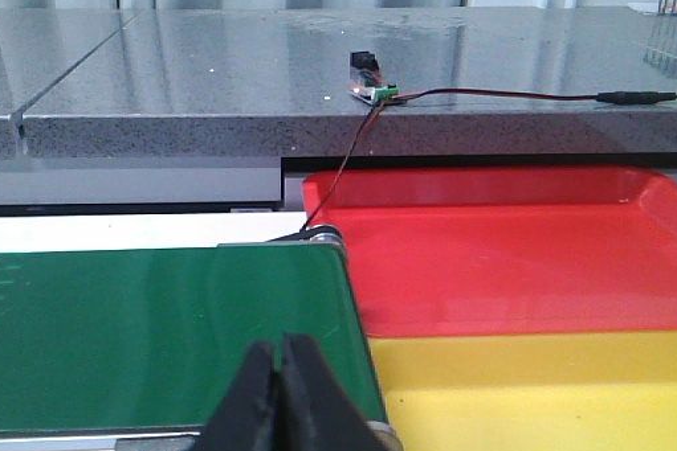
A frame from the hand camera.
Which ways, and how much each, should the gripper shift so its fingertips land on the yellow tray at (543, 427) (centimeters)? 14 cm to the right, 16 cm down, 18 cm forward
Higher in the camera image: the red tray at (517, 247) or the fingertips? the red tray at (517, 247)
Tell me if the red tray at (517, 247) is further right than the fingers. yes
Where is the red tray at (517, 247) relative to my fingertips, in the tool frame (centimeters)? 19 cm to the right, 14 cm down, 38 cm forward
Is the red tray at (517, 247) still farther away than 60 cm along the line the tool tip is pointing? no
